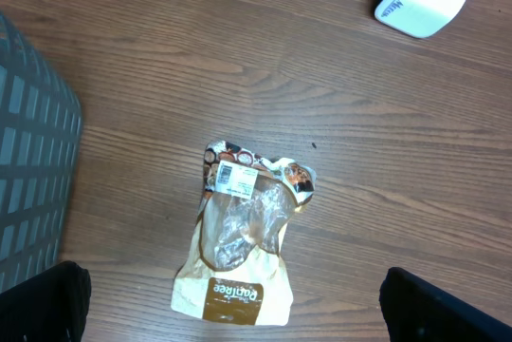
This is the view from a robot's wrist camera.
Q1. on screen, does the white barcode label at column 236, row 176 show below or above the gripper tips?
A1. above

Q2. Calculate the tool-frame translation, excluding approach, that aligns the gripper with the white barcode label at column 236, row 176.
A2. 0.4 cm right and 10.0 cm down

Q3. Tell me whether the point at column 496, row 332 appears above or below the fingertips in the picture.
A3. below

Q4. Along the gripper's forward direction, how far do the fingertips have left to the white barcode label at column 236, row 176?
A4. 27.0 cm

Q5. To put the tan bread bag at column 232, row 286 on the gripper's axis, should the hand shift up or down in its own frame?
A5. down

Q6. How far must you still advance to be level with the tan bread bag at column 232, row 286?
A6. 20.4 cm

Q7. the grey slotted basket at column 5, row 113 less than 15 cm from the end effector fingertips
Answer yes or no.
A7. no

